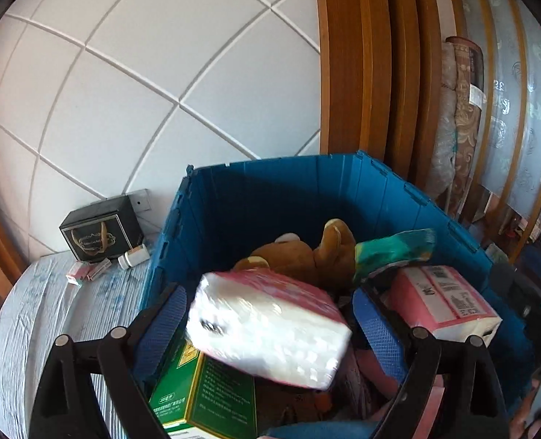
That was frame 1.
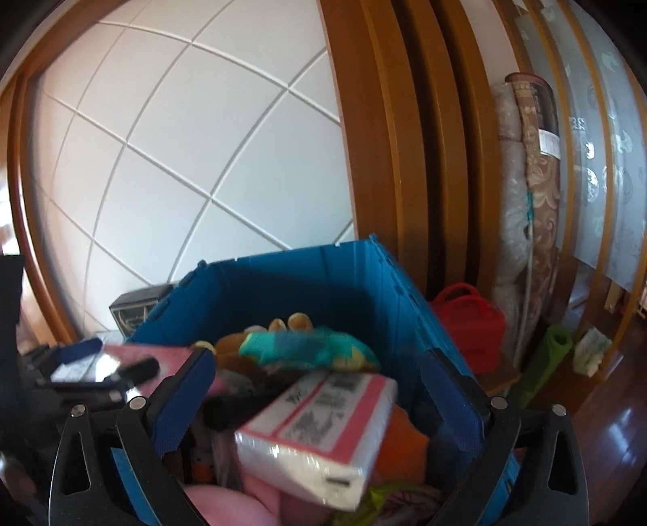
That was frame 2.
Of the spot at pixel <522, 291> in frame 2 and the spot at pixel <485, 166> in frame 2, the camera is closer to the spot at pixel <485, 166> in frame 2.
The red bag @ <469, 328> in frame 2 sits 0.578 m from the camera.
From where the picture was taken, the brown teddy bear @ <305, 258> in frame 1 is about 0.280 m away.
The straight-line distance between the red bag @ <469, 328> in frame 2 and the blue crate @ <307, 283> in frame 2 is 0.455 m.
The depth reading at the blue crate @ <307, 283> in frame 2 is 0.544 m.
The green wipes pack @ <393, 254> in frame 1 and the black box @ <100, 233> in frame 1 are 0.747 m apart.
